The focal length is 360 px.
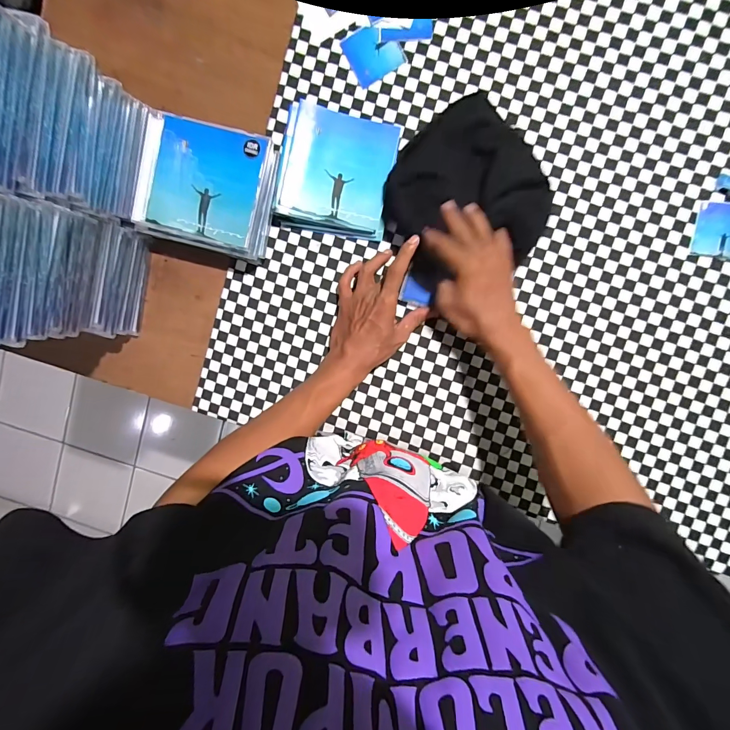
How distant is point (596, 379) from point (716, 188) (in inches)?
10.39

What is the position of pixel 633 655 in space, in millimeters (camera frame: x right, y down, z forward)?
(139, 150, 187)

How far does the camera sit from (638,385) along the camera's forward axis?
44.6 cm

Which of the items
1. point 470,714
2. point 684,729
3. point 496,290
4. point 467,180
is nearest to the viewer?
point 470,714

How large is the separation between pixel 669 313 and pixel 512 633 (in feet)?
1.463

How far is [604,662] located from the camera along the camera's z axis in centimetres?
18.3

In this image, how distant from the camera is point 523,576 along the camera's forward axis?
24.8 cm

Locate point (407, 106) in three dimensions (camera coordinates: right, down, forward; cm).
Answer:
(5.2, -31.8, 44.2)

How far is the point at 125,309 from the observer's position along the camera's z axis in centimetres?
45.6

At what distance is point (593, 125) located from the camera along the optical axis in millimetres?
429

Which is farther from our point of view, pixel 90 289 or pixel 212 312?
pixel 212 312

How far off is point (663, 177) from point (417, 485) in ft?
1.535

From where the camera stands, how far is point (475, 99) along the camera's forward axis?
0.428 metres

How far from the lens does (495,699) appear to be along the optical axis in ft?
0.461

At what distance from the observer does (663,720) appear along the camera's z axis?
0.159 m

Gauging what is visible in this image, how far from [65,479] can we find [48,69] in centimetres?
181.4

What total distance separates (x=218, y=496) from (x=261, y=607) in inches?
4.13

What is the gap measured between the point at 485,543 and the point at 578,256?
0.372 m

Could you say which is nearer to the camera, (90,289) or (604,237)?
(90,289)

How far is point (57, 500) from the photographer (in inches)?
61.59

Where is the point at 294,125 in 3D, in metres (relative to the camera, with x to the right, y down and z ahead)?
(-0.084, -0.285, 0.429)

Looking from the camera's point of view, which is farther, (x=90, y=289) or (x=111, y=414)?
(x=111, y=414)

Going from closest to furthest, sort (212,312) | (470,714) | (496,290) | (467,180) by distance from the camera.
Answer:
(470,714) → (496,290) → (467,180) → (212,312)
